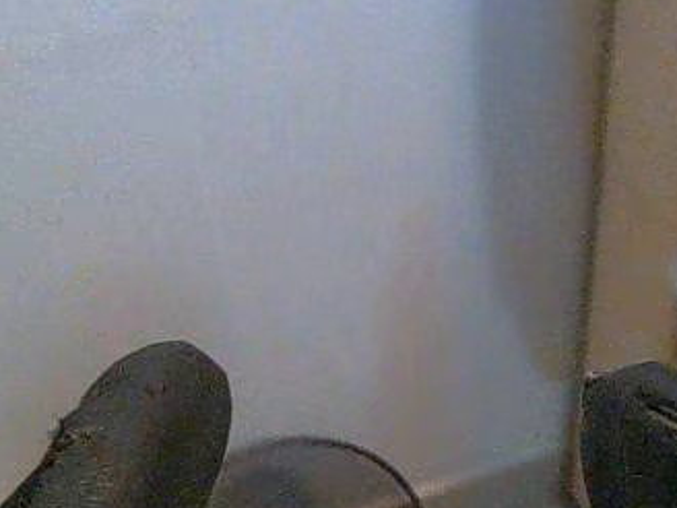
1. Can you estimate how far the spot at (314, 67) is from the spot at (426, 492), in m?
I'd say 0.534m.
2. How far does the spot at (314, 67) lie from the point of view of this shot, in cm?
Maybe 66.8cm.
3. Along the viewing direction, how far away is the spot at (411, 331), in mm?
Depth: 835mm.
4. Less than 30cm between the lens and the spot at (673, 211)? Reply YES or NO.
NO
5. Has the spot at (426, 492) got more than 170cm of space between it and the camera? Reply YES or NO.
NO
